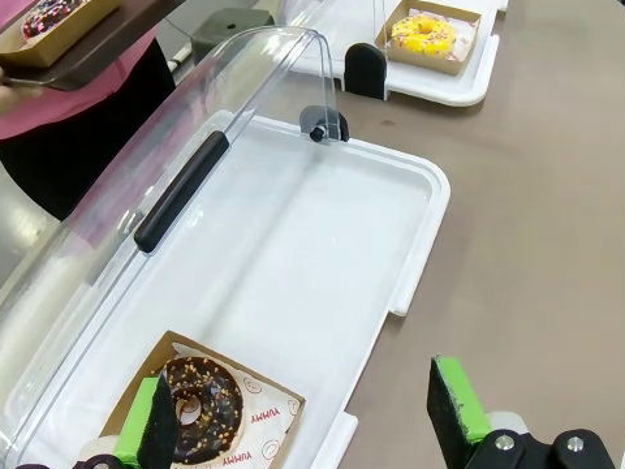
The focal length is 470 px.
Comparing pixel x=81, y=334 with pixel x=258, y=283, the object at greater depth is pixel x=258, y=283.
Comparing pixel x=500, y=216 with pixel x=335, y=28, the object at greater depth is pixel x=335, y=28.
Comparing pixel x=432, y=128 with pixel x=220, y=249, the object at greater depth is pixel x=432, y=128.
Pixel x=220, y=176 lies at roughly 538 millimetres from the camera.
The segment joining pixel x=500, y=216 and pixel x=335, y=28 has a length of 311 millimetres.
